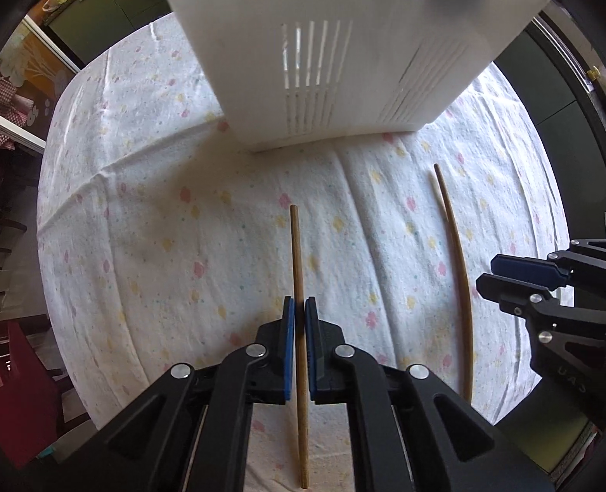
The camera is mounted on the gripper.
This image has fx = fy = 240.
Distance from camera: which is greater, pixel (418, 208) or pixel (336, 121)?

pixel (418, 208)

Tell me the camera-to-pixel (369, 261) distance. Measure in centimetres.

14.2

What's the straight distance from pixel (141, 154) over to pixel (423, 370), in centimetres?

21.1

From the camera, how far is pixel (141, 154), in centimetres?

14.2

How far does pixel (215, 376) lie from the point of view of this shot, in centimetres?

6.0

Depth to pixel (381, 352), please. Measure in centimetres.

13.8

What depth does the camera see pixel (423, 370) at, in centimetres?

6.0

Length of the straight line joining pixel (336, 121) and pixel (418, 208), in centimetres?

7.7

